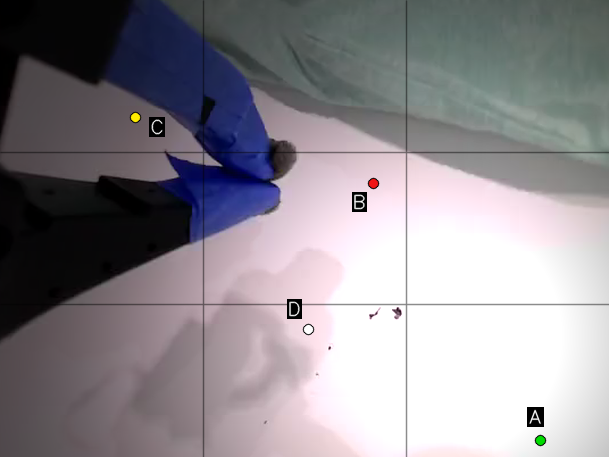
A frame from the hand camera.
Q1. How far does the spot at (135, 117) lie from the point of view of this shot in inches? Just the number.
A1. 7.8

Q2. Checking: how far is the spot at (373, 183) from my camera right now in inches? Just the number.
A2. 5.9

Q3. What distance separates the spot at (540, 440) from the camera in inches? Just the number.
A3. 4.6

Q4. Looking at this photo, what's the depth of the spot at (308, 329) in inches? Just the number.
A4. 5.8

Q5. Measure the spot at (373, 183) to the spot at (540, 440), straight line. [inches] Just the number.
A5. 3.3

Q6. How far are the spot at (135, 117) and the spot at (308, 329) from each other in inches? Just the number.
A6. 4.7

